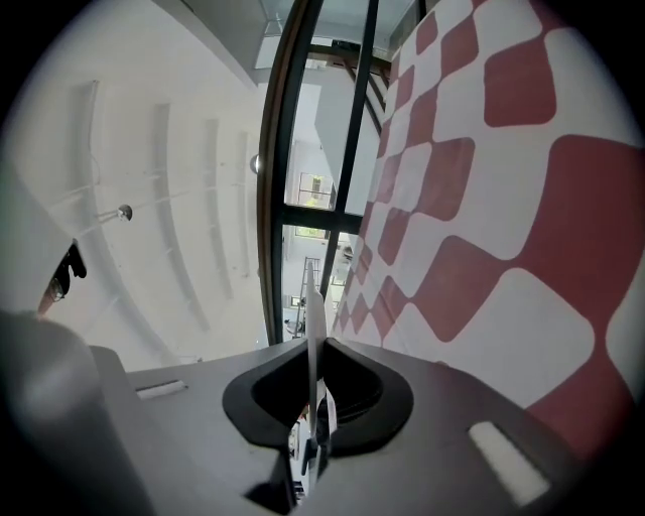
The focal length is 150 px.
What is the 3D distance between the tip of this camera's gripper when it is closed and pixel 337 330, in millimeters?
425

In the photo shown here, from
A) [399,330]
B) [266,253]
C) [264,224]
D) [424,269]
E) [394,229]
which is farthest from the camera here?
[266,253]

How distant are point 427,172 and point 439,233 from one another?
90 millimetres

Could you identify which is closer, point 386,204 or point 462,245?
point 462,245

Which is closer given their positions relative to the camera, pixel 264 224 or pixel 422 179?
pixel 422 179

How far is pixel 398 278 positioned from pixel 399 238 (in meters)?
0.063

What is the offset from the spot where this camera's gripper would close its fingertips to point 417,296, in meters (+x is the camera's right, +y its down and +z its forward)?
(0.119, -0.011, 0.053)

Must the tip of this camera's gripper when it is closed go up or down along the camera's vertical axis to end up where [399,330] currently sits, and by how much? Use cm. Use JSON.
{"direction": "down", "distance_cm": 3.8}

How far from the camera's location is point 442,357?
102 millimetres

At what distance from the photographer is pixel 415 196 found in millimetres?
186

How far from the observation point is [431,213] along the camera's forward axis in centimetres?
15.2

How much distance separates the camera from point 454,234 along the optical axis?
0.118 metres

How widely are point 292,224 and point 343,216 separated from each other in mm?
148

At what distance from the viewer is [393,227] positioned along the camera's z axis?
242mm

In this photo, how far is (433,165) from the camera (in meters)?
0.147

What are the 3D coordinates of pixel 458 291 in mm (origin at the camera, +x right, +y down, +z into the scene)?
(118, 27, 106)

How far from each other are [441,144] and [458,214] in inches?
3.89

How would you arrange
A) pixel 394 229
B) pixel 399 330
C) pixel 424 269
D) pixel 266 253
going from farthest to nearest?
1. pixel 266 253
2. pixel 394 229
3. pixel 399 330
4. pixel 424 269

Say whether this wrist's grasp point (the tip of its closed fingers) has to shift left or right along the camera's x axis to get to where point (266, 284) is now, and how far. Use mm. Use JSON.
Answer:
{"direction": "left", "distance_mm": 196}

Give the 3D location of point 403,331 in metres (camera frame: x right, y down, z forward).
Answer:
(0.103, 0.089, 0.170)

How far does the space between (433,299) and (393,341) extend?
8.8 centimetres

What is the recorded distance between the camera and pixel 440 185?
137 millimetres

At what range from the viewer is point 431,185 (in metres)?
0.153

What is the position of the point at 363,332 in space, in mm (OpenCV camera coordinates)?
(83, 145, 289)

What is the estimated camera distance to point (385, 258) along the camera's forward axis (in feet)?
0.841

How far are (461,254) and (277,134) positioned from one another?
17.01 inches
